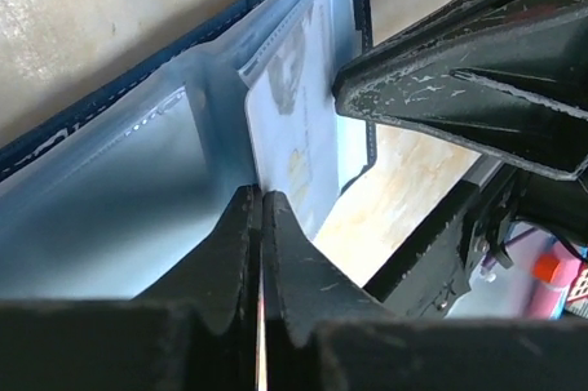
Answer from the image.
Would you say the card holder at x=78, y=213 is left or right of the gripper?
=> Left
